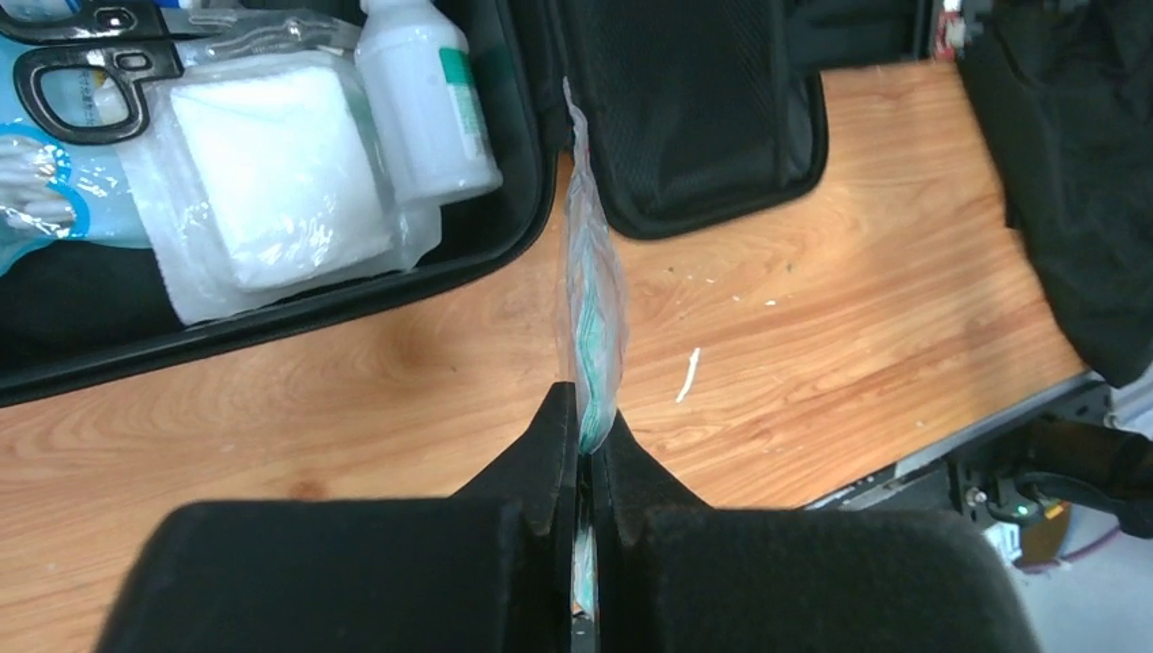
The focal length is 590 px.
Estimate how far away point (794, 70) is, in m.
0.305
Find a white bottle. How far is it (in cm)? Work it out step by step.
Location: (414, 46)
Edges: (371, 110), (473, 84)
Apparent size = sqrt((473 - 371)^2 + (110 - 84)^2) = 105 px
Real size: about 4.4 cm
Depth = focal length * real size / apparent size = 590 * 4.4 / 105 = 24.7 cm
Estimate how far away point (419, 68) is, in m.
0.238
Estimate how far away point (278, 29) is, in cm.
23.3
